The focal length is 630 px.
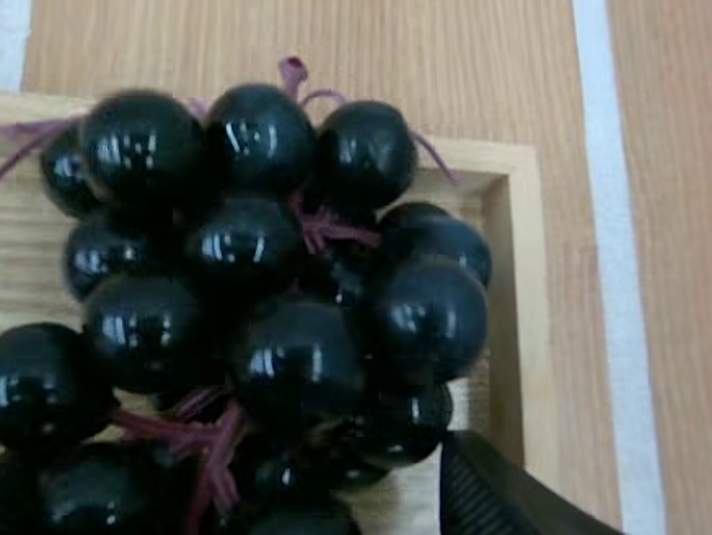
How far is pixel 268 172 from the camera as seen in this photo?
0.336 feet

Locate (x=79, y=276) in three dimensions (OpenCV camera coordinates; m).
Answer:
(-0.046, 0.002, 0.104)

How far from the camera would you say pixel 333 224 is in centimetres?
11.6

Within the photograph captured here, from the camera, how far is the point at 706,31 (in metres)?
0.202

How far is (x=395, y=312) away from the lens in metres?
0.092

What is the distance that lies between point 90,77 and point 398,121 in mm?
87

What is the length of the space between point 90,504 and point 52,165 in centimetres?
6.0

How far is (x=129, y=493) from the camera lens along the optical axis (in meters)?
0.091

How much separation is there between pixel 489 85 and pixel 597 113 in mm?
33

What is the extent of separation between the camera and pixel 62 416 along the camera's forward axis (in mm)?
92

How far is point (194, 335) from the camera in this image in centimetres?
9.1

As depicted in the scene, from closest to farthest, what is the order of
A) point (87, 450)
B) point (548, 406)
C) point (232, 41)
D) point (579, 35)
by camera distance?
point (87, 450)
point (548, 406)
point (232, 41)
point (579, 35)

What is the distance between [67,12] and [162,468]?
123mm

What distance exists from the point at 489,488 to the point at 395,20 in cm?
13.5

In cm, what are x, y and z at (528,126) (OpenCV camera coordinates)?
(4.8, -3.9, 17.9)

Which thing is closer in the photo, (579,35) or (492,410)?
(492,410)

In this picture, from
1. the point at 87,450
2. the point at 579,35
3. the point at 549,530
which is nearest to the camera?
the point at 549,530

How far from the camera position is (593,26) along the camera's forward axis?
0.633 feet

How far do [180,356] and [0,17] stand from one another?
11.8 centimetres

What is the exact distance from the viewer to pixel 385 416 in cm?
10.3

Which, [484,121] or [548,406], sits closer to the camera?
[548,406]

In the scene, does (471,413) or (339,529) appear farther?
(471,413)

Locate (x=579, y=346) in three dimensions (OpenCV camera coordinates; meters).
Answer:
(0.058, 0.021, 0.166)
